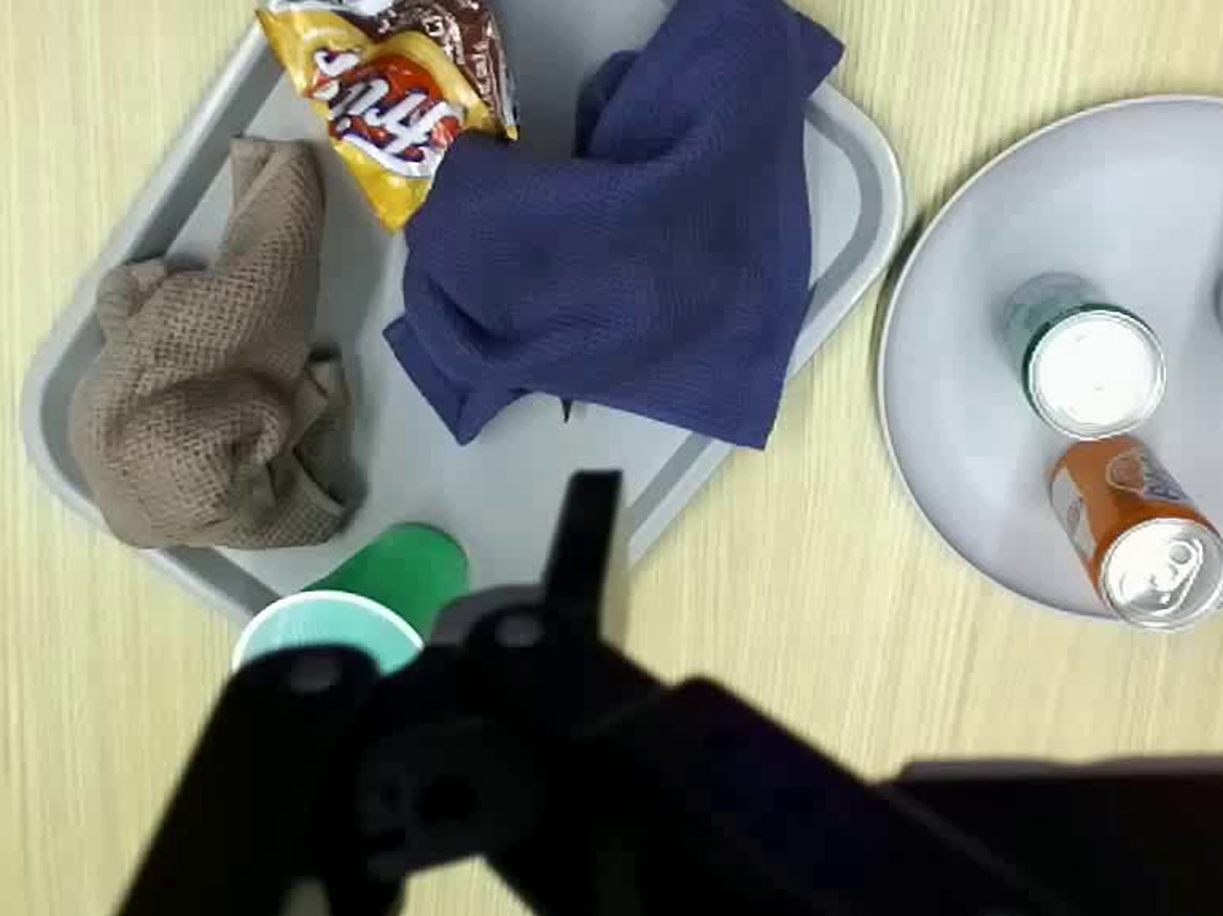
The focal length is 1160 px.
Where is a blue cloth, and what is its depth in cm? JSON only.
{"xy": [608, 263], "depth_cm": 51.8}
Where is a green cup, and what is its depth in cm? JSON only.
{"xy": [374, 601], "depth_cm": 50.7}
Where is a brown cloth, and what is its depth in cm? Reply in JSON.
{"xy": [212, 411], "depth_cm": 53.1}
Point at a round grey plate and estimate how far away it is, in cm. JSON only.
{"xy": [1166, 180], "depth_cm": 55.3}
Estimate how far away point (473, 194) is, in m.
0.49
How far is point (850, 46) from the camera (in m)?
0.55
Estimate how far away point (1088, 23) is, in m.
0.54
